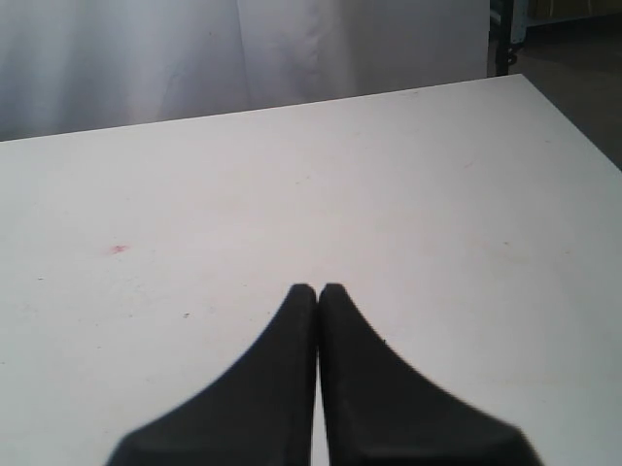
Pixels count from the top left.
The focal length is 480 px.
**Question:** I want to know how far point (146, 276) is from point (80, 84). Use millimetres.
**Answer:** Estimated: 562 millimetres.

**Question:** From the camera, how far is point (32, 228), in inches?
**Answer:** About 19.5 inches from the camera.

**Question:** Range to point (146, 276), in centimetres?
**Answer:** About 41.4 centimetres.

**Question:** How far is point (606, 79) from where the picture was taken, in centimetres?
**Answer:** Roughly 230.6 centimetres from the viewpoint.

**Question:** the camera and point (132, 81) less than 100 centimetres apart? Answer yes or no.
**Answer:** Yes.

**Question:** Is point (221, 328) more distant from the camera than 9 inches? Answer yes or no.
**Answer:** Yes.

